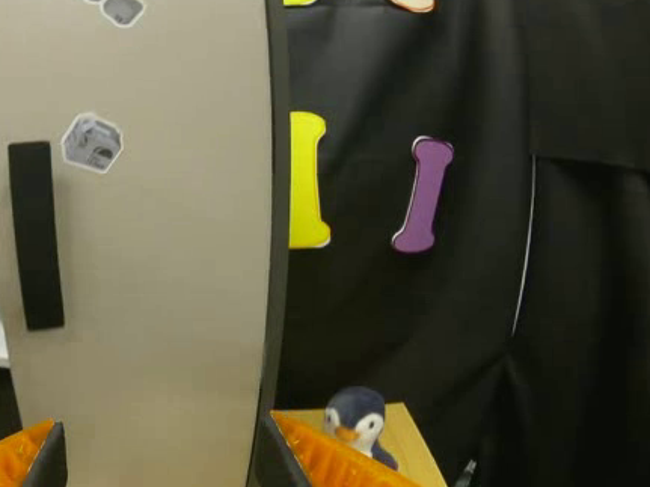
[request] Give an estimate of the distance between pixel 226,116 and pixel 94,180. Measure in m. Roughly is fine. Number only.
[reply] 0.13
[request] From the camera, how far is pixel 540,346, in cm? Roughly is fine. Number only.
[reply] 131
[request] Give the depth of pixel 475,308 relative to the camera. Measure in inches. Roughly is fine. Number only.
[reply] 52
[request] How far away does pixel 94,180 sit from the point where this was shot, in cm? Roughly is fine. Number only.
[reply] 37
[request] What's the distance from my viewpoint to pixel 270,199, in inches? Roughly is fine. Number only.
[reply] 17
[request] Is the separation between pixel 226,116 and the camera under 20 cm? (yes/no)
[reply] no
